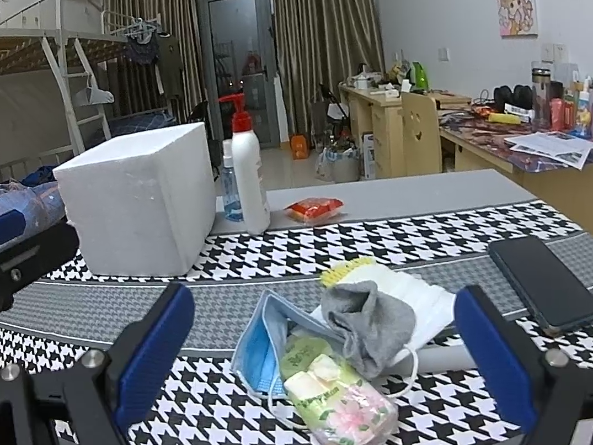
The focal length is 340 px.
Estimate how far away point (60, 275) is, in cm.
38.9
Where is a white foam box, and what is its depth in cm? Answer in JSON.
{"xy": [140, 196], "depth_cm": 34.6}
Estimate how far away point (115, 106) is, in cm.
356.9
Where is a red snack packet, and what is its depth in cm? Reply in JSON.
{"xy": [314, 210], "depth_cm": 49.1}
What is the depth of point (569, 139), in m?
0.834
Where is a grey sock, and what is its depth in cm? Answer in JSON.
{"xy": [373, 324], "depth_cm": 22.8}
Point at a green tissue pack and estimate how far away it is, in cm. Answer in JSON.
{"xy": [340, 401], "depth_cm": 19.2}
